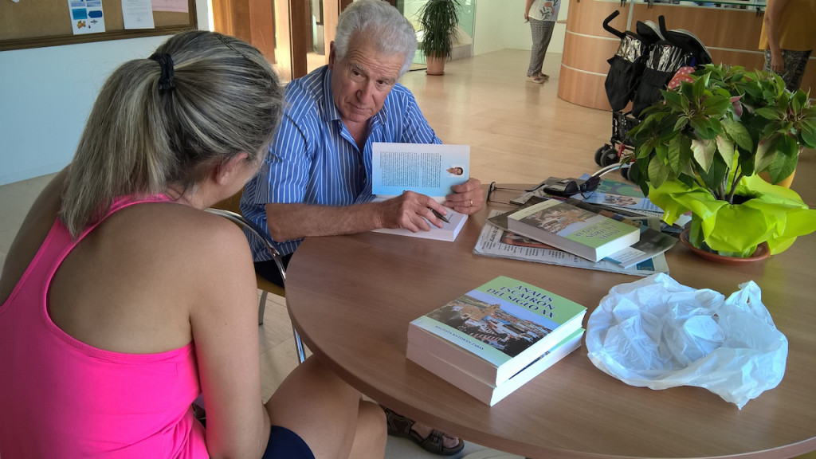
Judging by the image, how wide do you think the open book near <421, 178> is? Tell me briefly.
Somewhere near 0.8 feet.

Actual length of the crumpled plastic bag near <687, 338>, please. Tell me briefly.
Roughly 1.0 feet.

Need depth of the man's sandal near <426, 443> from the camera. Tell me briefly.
The man's sandal near <426, 443> sits about 7.0 feet away.

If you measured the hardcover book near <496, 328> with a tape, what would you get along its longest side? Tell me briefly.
It comes to about 0.9 feet.

